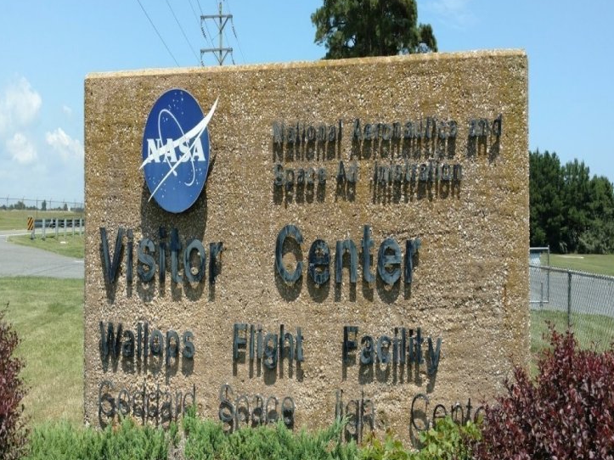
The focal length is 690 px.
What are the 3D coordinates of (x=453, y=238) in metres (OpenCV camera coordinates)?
(1.16, 0.06, 5.56)

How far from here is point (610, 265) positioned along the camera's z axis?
39.7 meters

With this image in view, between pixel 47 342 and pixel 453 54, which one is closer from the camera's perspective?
pixel 453 54

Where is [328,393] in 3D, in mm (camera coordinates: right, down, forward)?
(173, 1337, 5682)

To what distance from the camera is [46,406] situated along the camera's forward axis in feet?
25.3

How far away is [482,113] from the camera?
552cm

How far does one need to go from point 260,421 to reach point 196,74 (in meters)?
3.03

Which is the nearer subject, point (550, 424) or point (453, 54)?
point (550, 424)

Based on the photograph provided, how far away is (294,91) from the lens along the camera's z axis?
5.82m

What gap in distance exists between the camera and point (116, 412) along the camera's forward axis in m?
6.15

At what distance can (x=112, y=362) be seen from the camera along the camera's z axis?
6.18 m

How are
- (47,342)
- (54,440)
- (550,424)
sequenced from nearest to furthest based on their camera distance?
1. (550,424)
2. (54,440)
3. (47,342)

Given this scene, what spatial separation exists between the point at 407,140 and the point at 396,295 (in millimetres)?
1257

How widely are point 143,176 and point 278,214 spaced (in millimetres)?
1301

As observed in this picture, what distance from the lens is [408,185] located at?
5.63 m

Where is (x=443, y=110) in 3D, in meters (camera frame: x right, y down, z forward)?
(1.09, -0.95, 5.58)

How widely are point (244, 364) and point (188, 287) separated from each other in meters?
0.83

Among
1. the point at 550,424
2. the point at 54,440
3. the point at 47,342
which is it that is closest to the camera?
the point at 550,424

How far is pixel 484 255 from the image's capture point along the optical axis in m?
5.53

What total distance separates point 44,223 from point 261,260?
34.0 m

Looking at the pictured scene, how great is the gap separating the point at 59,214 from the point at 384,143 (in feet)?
201

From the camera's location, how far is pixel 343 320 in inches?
224
